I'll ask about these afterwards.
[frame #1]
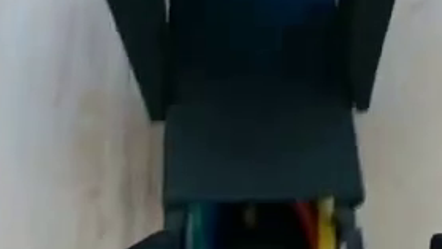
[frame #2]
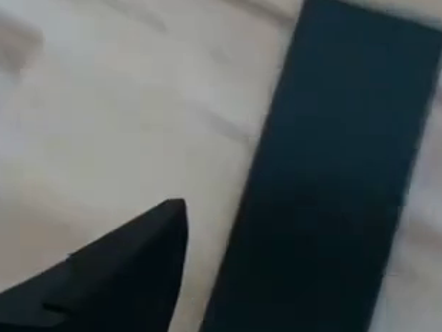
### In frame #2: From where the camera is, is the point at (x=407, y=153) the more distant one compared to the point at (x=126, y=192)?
No

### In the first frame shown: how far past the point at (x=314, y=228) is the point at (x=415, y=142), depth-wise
49 mm

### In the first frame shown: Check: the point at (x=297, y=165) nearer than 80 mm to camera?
No

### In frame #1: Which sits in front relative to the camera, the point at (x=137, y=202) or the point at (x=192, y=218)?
The point at (x=192, y=218)

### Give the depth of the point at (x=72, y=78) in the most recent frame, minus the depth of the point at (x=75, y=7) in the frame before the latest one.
-56 mm

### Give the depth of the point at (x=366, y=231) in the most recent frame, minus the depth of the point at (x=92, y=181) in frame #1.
-50 mm

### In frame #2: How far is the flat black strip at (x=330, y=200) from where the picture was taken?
138 mm

